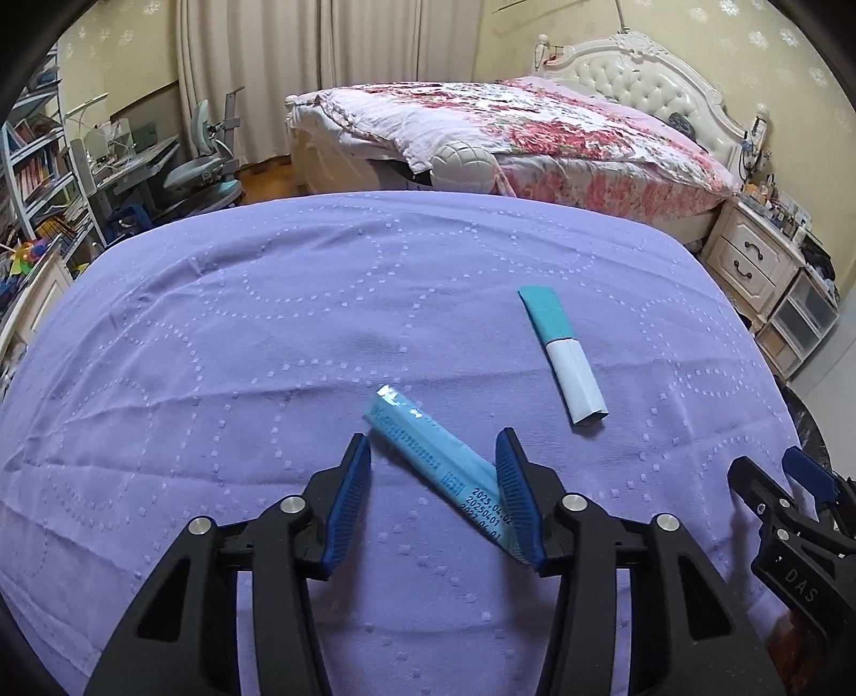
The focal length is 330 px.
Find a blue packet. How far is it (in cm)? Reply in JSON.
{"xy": [432, 450], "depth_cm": 12.1}
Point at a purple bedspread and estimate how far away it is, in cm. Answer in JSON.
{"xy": [215, 361], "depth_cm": 15.3}
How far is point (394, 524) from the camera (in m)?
0.11
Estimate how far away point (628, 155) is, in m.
0.61
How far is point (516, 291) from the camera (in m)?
0.19
